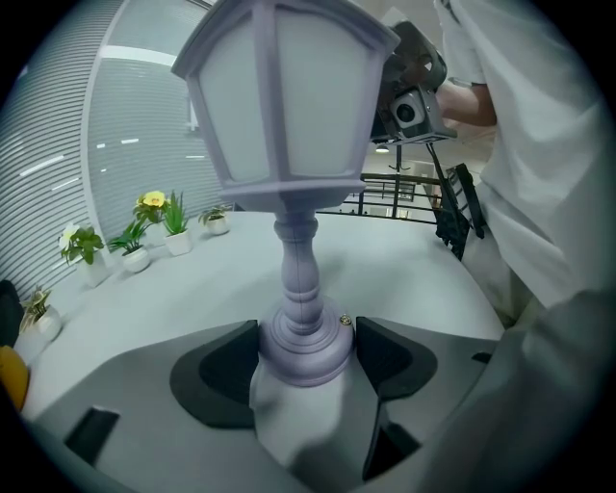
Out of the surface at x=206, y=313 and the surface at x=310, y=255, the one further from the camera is the surface at x=206, y=313.
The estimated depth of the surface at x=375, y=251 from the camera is 240 millimeters.
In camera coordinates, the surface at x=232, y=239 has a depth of 323 millimeters.
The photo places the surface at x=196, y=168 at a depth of 642 millimeters.
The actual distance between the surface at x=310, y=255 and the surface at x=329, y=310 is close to 48 millimeters.
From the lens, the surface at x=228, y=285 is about 171 millimeters away.
